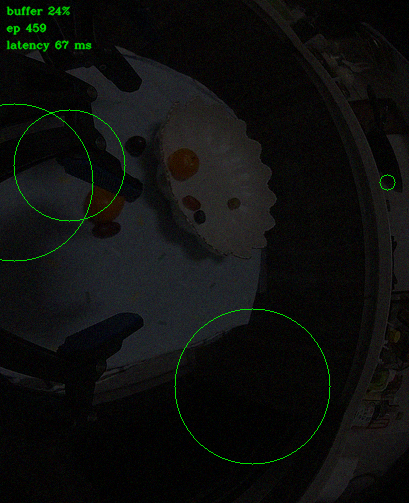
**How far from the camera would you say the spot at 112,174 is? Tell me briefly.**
About 83 millimeters.

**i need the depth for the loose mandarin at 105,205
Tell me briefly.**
Around 186 millimeters.

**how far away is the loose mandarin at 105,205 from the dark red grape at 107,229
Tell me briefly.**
Straight line: 30 millimeters.

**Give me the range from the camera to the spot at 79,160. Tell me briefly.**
Around 63 millimeters.

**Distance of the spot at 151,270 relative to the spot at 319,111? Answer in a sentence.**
They're about 666 millimeters apart.

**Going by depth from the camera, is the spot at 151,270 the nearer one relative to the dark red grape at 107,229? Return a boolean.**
false

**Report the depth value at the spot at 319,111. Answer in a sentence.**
It's roughly 381 millimeters from the lens.

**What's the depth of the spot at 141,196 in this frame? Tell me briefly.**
Approximately 251 millimeters.

